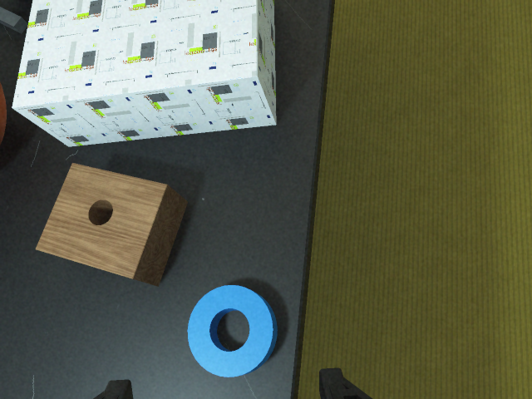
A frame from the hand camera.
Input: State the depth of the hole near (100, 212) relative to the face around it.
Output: Roughly 0.028 m
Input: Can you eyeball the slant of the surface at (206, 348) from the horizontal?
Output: Roughly 0°
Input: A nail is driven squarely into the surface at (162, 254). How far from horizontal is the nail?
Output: Roughly 0°
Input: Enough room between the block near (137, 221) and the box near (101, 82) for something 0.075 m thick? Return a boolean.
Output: False
